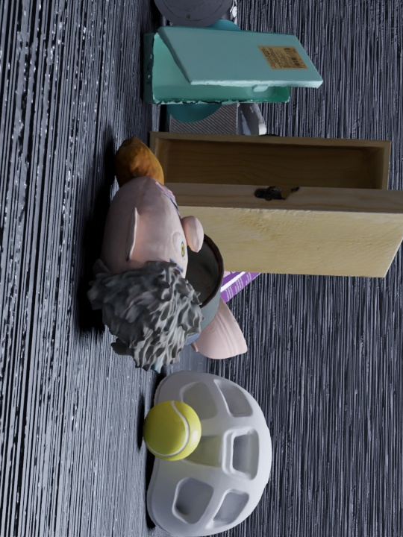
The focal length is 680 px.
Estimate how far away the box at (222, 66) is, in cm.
66.8
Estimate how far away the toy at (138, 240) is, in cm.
48.3
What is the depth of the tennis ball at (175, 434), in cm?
75.8
